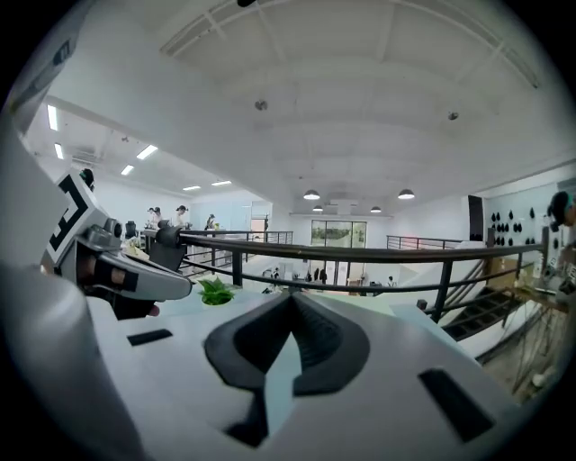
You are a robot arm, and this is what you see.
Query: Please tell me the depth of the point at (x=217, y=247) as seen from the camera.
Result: Around 90.4 cm.
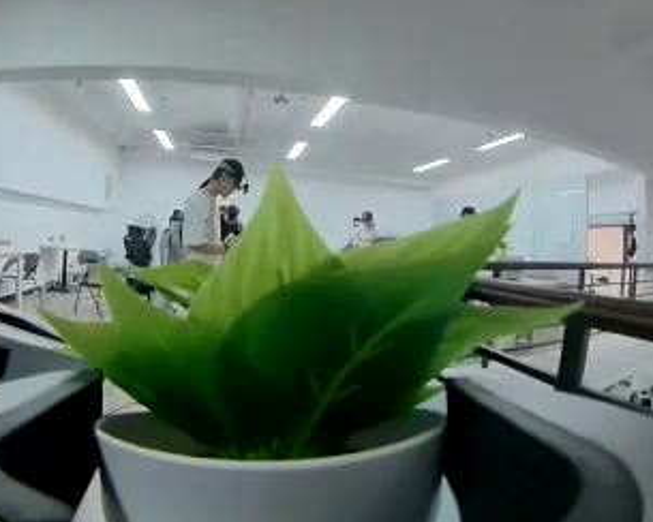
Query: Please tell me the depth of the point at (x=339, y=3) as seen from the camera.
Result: Around 191.2 cm.
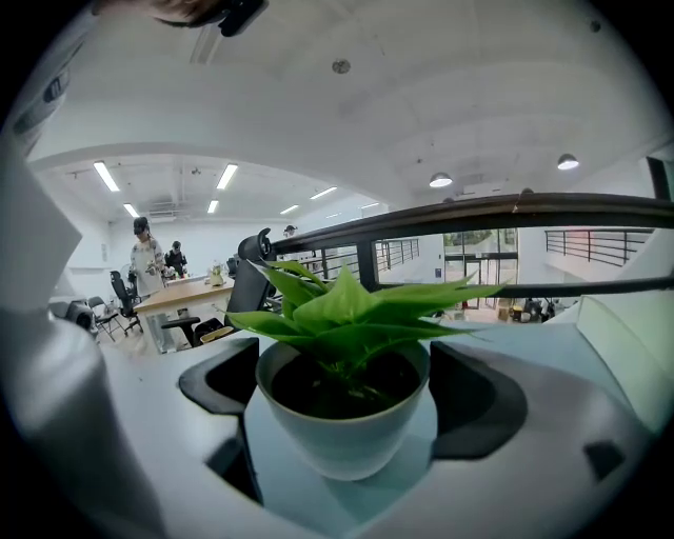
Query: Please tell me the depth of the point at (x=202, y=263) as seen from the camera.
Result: Around 516.8 cm.
